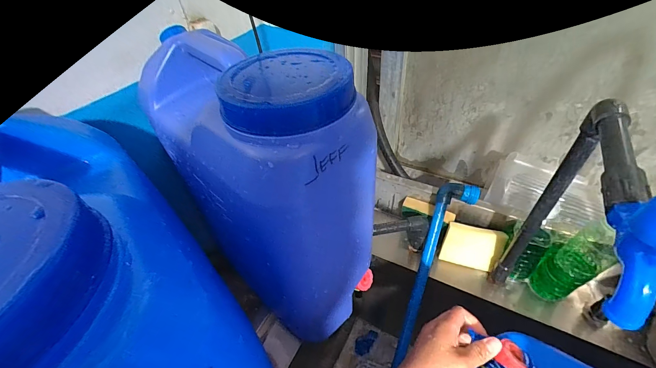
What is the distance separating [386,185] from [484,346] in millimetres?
370

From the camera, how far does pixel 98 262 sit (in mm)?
145

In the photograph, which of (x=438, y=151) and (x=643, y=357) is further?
(x=438, y=151)

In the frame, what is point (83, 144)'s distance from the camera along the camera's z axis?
0.30m

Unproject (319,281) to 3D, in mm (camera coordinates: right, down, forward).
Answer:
(-10, 123, 385)

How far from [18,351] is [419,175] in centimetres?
73.0

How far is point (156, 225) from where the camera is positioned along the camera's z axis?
229 millimetres

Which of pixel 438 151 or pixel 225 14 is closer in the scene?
pixel 225 14

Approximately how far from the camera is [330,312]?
1.426ft

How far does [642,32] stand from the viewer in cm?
41.8

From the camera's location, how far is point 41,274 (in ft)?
0.39

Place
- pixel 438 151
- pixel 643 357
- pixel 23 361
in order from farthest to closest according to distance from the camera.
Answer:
pixel 438 151, pixel 643 357, pixel 23 361

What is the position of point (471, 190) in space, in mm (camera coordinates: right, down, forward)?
(258, 12, 548)

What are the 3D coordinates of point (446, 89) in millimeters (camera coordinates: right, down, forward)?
(235, -188, 603)

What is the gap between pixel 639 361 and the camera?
1.519 ft

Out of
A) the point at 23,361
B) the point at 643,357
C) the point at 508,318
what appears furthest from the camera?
the point at 508,318

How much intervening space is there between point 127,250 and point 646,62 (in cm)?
65.8

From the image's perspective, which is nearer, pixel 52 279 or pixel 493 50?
pixel 52 279

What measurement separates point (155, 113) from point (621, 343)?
2.504 feet

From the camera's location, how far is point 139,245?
0.19 meters

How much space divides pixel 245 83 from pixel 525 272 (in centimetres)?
57.2

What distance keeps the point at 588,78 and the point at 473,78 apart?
165 mm

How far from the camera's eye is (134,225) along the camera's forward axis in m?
0.20
